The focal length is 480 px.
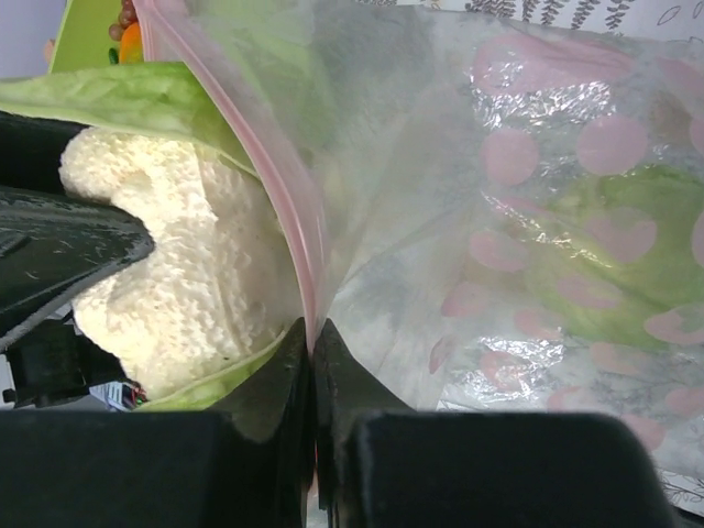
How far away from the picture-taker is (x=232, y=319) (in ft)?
0.419

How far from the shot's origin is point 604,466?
0.106ft

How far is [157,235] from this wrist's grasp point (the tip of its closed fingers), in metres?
0.054

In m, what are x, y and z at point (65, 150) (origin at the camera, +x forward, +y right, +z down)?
(0.139, -0.088, -0.035)

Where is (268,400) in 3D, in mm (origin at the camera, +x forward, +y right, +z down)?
(82, -15, 24)

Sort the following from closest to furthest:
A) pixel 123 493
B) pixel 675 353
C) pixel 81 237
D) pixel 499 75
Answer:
1. pixel 123 493
2. pixel 81 237
3. pixel 675 353
4. pixel 499 75

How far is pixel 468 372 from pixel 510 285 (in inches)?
2.83

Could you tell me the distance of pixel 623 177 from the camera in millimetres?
302

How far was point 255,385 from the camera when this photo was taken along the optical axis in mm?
90

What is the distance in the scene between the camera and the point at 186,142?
0.126 m

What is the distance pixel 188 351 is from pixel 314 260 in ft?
0.140

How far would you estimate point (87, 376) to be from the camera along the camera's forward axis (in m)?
0.496

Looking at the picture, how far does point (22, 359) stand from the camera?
437mm

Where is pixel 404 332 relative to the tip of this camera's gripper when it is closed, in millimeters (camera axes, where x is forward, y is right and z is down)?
(202, 50, 30)

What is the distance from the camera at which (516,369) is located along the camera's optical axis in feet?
1.118

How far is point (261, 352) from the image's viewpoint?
0.130 m

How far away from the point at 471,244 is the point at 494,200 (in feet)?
0.111

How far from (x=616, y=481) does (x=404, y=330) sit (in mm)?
321

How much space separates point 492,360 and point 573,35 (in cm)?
22.3

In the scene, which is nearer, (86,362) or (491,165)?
(491,165)

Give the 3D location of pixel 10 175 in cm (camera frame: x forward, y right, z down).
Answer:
(15.0, -11.5, -3.0)

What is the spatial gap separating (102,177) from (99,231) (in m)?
0.018

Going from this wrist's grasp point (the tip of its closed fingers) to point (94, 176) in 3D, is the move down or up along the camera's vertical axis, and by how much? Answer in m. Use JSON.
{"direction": "up", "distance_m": 0.046}

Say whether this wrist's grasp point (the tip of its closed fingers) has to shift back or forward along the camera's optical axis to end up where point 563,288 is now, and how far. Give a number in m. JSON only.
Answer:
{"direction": "forward", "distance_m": 0.171}

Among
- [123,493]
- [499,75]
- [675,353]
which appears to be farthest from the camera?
[499,75]

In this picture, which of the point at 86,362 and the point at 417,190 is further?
the point at 86,362

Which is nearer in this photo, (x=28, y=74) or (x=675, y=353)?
(x=675, y=353)
